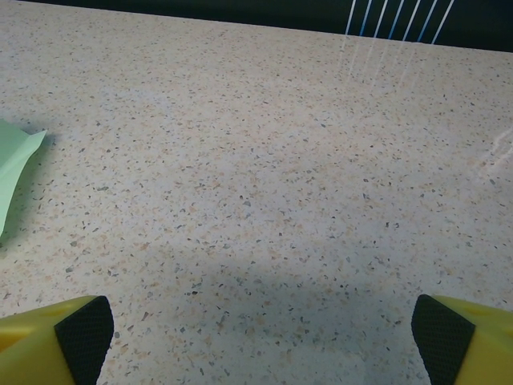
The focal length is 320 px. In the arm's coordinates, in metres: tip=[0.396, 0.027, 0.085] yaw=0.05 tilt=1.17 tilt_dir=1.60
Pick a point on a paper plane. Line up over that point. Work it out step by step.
Paper plane: at (14, 172)
Going straight down, the gripper lands at: (253, 370)
Gap right in the picture ≈ -0.170 m
Gap up in the picture ≈ 0.121 m
Picture right, in the arm's axes = (cos(yaw), sin(yaw)) = (cos(0.05), sin(0.05)) = (0.999, 0.050)
Picture up, in the arm's axes = (-sin(yaw), cos(yaw)) = (-0.050, 0.999)
Move = gap right * picture right + gap up * picture up = -0.170 * (0.999, 0.050) + 0.121 * (-0.050, 0.999) = (-0.176, 0.112) m
Goal = tip + move = (0.396, 0.027) + (-0.176, 0.112) = (0.220, 0.139) m
Length of the move = sqrt((-0.176)^2 + 0.112^2) = 0.209 m
Lined up before the move (within 0.02 m)? 0.209 >= 0.02, so no
